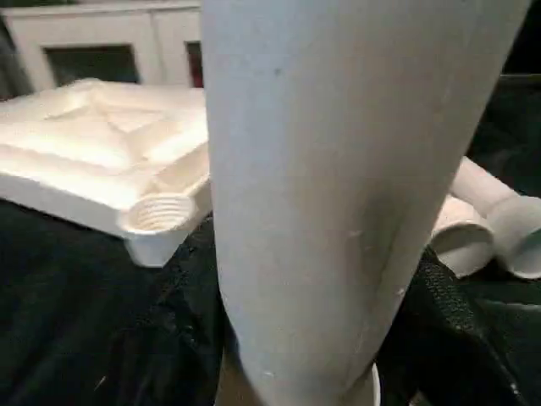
The tube @ <338, 194> has a depth from the camera of 5 cm.
Straight-line distance, point <121, 386> to the tube @ <338, 194>: 5 cm.
From the viewpoint of this photo, point <289, 260> is 6 cm away.
The vector from point <270, 370> to point <179, 337> has a length of 2 cm.
Along the camera's viewing axis, point <270, 370> is 7 cm out.
The range from the camera to point <467, 20> is 4 cm.
